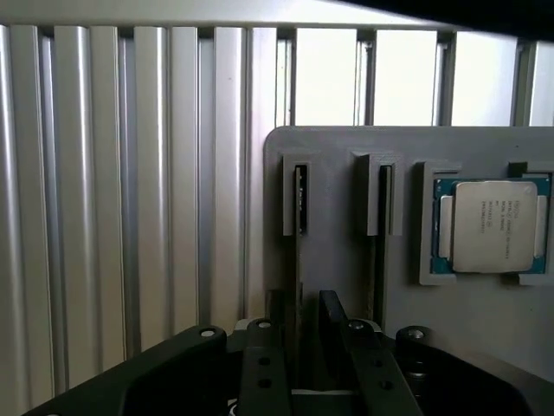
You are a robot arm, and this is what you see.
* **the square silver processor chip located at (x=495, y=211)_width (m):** 0.037
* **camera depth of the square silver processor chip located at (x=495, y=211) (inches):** 6.1
